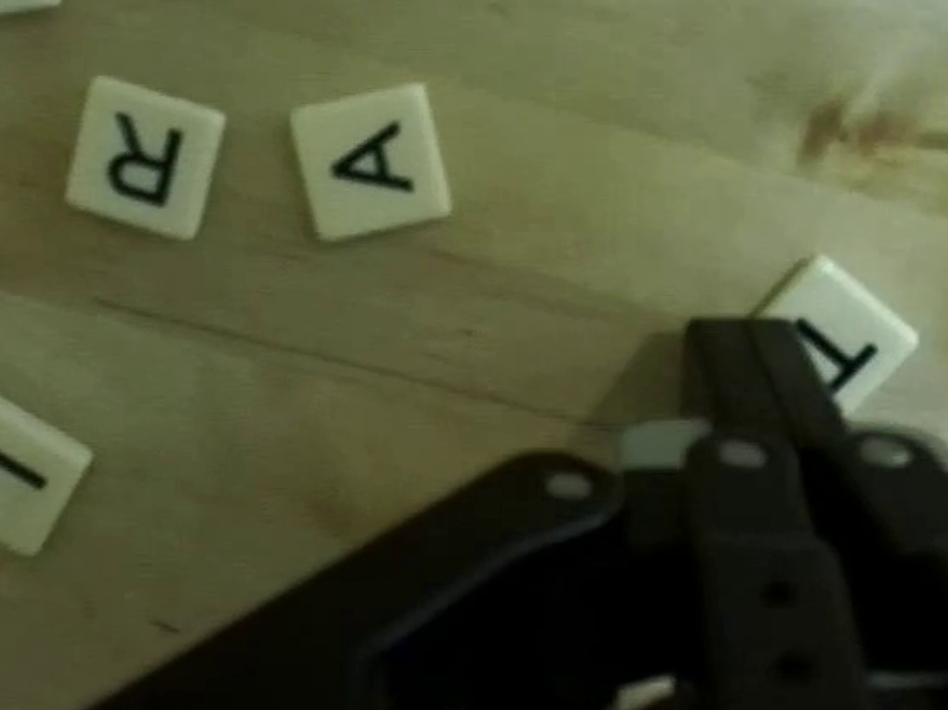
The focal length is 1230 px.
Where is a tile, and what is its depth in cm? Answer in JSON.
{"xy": [371, 162], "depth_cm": 16.9}
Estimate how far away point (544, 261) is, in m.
0.17
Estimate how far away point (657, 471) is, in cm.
13.4
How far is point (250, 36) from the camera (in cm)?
17.0
